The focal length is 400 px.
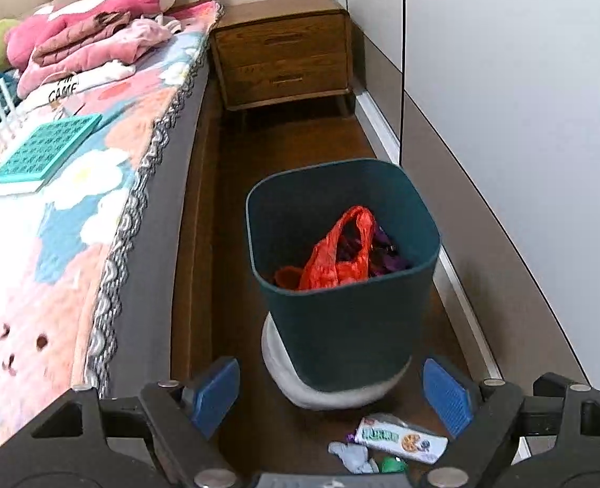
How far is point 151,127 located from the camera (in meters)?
0.674

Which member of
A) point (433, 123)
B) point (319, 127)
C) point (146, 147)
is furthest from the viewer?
point (319, 127)

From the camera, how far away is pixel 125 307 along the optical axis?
0.435 m

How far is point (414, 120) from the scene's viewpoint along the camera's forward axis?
35.33 inches

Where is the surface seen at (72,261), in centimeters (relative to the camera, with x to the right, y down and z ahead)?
(-29.0, 1.8, 44.3)

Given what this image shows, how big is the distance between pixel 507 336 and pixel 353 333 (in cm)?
31.0

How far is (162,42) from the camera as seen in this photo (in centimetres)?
105.1

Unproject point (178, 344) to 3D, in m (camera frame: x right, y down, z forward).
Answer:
(-0.190, 0.154, 0.581)

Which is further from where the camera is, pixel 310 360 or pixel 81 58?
pixel 81 58

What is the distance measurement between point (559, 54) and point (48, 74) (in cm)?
119.5

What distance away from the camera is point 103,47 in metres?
0.860

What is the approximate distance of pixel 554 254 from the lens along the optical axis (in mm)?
426

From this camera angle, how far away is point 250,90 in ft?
4.513

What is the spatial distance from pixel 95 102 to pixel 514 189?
2.913 feet

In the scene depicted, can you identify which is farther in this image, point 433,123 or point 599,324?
point 433,123

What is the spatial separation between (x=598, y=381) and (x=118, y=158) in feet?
2.518

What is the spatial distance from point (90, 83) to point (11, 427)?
894mm

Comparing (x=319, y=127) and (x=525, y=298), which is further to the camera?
(x=319, y=127)

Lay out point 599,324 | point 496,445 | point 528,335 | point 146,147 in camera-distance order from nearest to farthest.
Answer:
point 496,445 < point 599,324 < point 528,335 < point 146,147

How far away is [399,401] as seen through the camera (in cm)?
74.6

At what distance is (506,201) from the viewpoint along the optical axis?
1.765 ft

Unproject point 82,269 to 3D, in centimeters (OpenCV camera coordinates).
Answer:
(-27.0, 2.8, 43.4)

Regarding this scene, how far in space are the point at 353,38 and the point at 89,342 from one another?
4.776 ft
